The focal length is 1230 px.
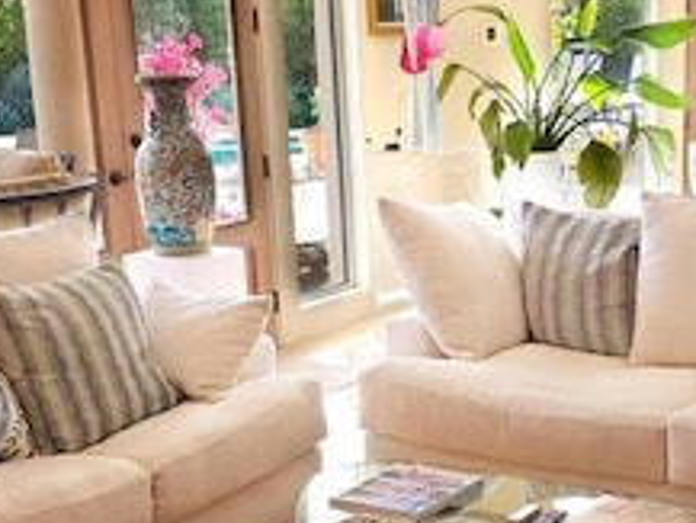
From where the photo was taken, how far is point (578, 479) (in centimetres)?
339

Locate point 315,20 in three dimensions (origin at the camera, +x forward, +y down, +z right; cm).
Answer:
(607, -118, -15)

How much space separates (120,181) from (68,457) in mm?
2058

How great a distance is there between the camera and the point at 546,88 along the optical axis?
6667mm

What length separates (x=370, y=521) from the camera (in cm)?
270

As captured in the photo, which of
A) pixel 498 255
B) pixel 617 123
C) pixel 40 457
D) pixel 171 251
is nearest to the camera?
pixel 40 457

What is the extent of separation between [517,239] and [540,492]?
1.42m

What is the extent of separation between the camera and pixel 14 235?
3669 millimetres

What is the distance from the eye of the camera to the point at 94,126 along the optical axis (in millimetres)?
5014

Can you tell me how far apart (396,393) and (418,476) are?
2.47 feet

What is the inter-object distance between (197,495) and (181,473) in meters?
0.09

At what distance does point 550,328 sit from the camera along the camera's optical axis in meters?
3.95

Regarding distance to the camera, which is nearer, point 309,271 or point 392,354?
point 392,354

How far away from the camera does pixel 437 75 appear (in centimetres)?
625

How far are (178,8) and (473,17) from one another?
178 cm

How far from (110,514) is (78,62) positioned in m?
2.38

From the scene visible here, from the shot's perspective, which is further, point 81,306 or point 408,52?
point 408,52

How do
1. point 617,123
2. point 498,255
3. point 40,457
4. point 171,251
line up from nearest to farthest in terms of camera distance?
point 40,457
point 498,255
point 171,251
point 617,123

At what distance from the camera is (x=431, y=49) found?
5.82 meters

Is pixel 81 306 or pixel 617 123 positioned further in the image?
pixel 617 123

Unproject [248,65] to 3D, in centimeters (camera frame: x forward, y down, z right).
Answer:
(564, -88, -44)

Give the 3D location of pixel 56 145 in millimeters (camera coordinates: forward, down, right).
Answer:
(4919, -447, -1113)

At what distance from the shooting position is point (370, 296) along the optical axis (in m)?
6.44
